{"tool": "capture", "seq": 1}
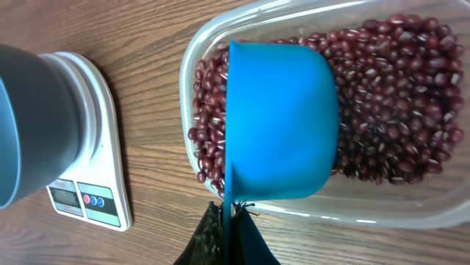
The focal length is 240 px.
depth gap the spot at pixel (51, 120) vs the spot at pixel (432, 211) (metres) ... 0.050
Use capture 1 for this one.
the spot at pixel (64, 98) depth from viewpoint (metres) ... 0.229
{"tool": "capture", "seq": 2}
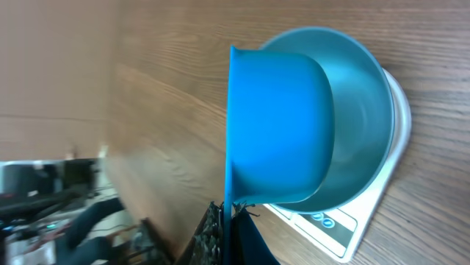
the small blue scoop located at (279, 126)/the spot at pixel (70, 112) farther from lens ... spot at pixel (70, 112)
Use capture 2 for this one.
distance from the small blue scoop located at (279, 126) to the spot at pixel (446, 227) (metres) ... 0.239
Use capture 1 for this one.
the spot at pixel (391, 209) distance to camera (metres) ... 0.174
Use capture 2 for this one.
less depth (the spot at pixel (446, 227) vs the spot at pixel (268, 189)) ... spot at pixel (268, 189)
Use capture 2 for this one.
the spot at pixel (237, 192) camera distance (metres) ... 0.092
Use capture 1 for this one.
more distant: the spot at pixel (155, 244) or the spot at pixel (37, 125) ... spot at pixel (155, 244)
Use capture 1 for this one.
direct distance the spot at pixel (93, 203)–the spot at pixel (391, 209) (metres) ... 0.327
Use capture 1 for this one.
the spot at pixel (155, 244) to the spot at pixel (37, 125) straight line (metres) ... 0.184
